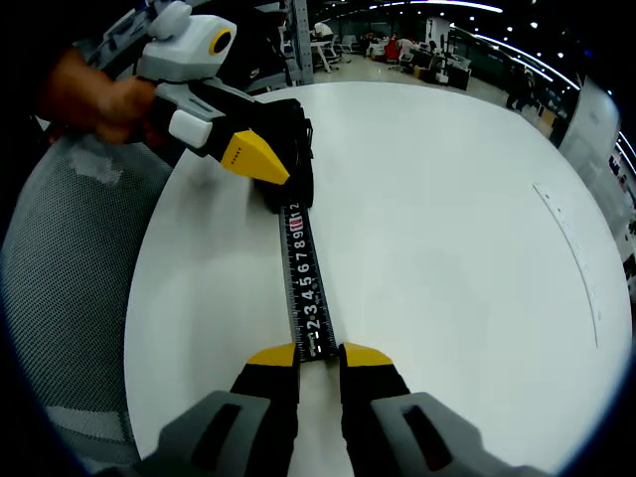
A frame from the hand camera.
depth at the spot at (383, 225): 17.5 cm
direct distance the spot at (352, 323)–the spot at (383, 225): 8.8 cm
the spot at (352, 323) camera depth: 13.5 cm
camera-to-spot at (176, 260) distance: 17.1 cm
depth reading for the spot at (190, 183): 23.5 cm
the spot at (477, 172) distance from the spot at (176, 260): 37.3 cm
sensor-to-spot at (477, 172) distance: 21.3 cm
